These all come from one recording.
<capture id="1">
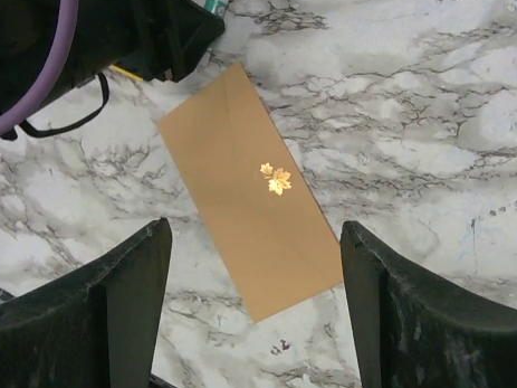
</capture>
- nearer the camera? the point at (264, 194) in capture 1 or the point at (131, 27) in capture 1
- The point at (131, 27) in capture 1.
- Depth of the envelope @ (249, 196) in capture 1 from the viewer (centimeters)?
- 41.0 centimeters.
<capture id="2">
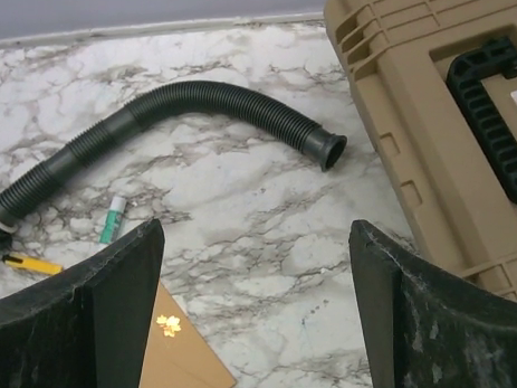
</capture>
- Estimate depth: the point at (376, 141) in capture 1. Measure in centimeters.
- 36.0 centimeters.
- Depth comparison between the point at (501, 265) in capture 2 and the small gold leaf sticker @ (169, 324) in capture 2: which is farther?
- The small gold leaf sticker @ (169, 324) in capture 2.
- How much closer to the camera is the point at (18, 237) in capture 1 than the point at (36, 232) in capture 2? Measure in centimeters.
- 10.1 centimeters.
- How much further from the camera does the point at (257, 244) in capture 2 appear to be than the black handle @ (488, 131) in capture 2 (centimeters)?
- 23.7 centimeters.
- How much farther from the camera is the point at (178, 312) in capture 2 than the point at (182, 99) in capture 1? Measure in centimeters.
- 12.2 centimeters.
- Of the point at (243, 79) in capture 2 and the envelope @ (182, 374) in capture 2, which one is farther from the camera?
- The point at (243, 79) in capture 2.
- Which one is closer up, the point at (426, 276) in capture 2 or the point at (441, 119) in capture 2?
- The point at (426, 276) in capture 2.
